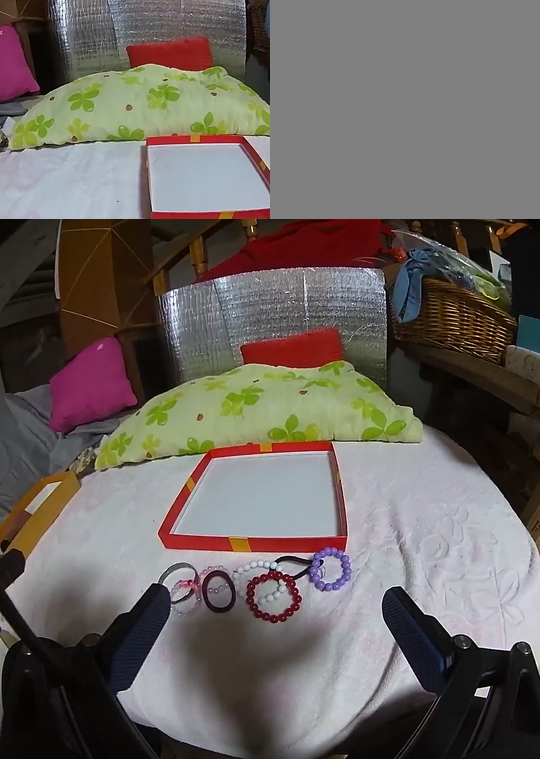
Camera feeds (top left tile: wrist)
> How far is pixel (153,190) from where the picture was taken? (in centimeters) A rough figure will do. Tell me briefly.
41 centimeters.
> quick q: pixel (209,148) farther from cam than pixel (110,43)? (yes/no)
no
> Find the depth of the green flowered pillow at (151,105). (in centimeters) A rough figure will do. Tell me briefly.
Looks like 63 centimeters.
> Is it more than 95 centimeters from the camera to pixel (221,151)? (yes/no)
no
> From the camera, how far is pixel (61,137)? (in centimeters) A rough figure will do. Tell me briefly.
Somewhere near 60 centimeters.
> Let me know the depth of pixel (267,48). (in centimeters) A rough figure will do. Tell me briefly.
Roughly 83 centimeters.
